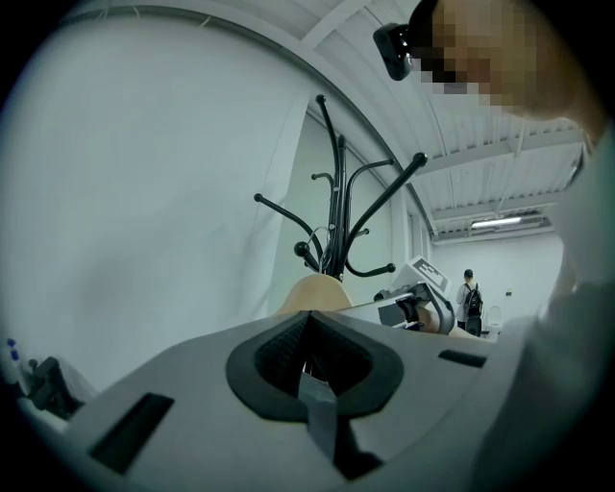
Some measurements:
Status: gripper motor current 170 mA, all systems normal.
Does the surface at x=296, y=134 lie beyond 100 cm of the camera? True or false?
False
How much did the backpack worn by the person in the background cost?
Can't tell from the photo.
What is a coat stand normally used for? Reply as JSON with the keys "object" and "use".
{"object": "coat stand", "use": "hanging coats, hats and bags"}
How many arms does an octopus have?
An octopus has eight arms.
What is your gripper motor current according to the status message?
170 mA.
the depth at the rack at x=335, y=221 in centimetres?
30 cm
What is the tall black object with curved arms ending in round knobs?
A coat stand.
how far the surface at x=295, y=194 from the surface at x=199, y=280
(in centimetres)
62 cm
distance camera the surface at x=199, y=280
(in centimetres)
34 cm
